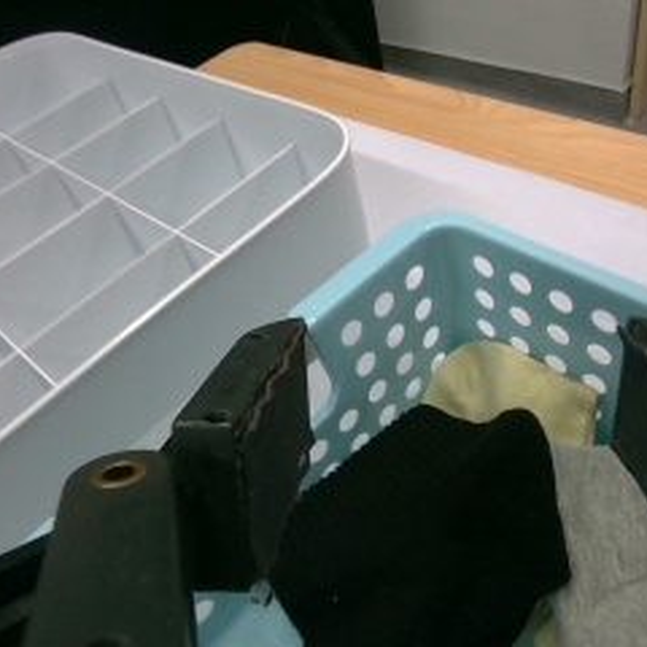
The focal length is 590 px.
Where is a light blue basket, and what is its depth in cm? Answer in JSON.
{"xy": [478, 289], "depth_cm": 20.8}
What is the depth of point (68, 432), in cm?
18.9
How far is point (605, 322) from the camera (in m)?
0.175
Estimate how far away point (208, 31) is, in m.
1.236
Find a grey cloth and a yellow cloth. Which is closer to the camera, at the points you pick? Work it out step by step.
Grey cloth: at (613, 537), depth ≈ 16.7 cm
Yellow cloth: at (518, 386), depth ≈ 20.6 cm
Depths: 16.7 < 20.6
Closer to the camera: grey cloth
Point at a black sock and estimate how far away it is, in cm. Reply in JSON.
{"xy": [424, 527], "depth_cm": 16.1}
